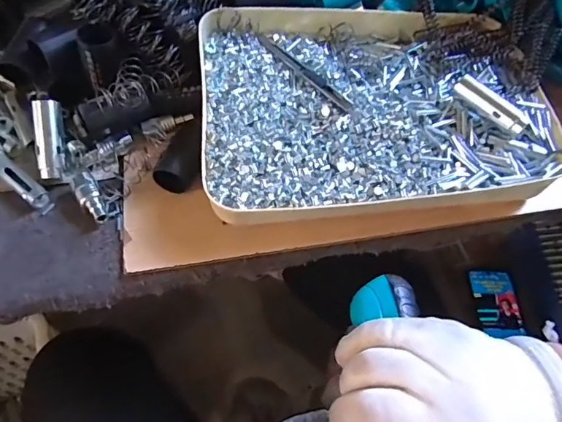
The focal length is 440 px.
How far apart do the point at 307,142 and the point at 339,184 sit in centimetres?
4.8

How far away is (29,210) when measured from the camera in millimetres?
394

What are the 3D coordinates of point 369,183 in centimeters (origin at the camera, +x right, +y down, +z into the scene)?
(7.3, -2.3, 36.4)

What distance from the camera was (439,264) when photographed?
2.344 feet

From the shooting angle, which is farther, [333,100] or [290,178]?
[333,100]

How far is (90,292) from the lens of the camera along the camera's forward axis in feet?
1.197

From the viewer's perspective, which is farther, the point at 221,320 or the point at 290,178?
the point at 221,320

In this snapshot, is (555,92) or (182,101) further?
(555,92)

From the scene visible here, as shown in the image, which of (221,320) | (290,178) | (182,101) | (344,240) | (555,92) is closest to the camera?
(290,178)

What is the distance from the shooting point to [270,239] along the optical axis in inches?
15.10

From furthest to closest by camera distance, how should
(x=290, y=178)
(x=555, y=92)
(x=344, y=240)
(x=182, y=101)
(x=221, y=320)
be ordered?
(x=221, y=320) > (x=555, y=92) > (x=182, y=101) > (x=344, y=240) > (x=290, y=178)

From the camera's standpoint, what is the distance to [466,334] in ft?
0.758

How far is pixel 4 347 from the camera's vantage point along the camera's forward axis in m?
0.664

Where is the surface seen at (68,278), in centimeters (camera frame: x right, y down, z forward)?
(-17.6, 5.6, 36.4)

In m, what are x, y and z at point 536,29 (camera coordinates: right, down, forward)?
(0.260, -0.184, 0.446)

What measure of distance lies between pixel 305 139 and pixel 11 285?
0.272m

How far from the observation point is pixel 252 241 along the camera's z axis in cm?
37.9

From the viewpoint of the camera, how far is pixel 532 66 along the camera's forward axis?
0.437 m

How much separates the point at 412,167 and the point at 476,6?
0.776ft

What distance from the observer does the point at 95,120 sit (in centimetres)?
41.0

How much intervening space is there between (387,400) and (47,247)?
30.6 centimetres

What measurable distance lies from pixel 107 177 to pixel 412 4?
36.1cm

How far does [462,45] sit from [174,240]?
0.345m
